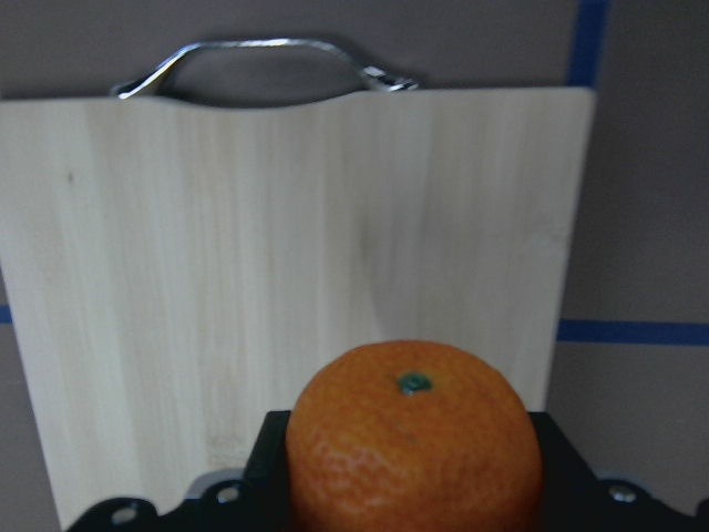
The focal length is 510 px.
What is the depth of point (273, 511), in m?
0.111
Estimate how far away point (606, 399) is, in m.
0.237
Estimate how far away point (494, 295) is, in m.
0.219
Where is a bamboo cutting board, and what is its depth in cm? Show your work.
Pixel: (197, 254)
Endpoints: (14, 314), (558, 300)
Size in the image = sqrt((558 - 14)^2 + (314 - 300)^2) = 544 px
Physical size ≈ 25.1 cm
Depth = focal length * physical size / size in the image = 510 * 25.1 / 544 = 23.5 cm
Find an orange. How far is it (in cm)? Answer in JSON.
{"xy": [412, 438], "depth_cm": 11.7}
